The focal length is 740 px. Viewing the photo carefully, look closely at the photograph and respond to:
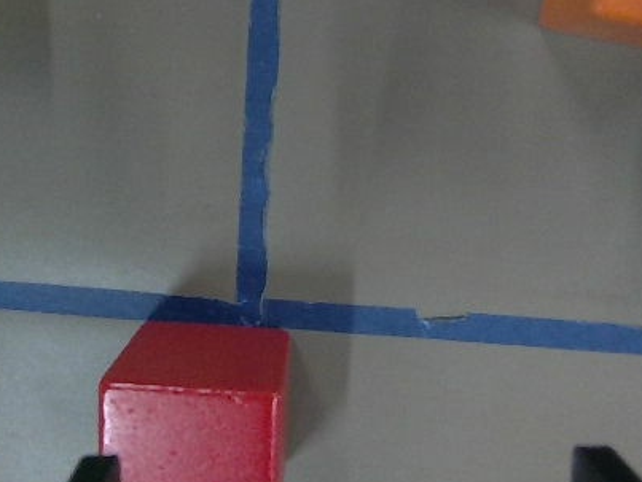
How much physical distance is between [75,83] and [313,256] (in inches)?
3.68

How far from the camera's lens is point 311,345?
0.809ft

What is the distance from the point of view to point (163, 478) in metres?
0.204

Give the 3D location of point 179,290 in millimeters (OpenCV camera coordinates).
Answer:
(-47, 16, 243)

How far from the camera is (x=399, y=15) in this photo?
224 mm

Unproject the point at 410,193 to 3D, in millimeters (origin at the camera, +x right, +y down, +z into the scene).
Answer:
(28, -15, 235)

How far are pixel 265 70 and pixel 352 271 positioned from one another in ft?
0.229

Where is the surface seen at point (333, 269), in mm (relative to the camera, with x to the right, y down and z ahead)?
(4, 9, 241)

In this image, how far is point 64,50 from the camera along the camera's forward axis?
22.7 cm

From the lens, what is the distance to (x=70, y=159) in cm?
23.4

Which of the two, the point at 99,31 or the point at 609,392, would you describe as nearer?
the point at 99,31

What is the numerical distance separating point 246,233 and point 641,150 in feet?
0.412

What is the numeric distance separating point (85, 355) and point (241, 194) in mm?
77

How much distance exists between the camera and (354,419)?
0.252 m

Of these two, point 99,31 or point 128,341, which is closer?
point 99,31

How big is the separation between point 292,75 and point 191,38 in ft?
0.109

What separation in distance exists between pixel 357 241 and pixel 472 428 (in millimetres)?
74

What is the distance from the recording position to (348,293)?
0.796 feet

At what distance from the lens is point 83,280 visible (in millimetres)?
243

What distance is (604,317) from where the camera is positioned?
24.3 centimetres
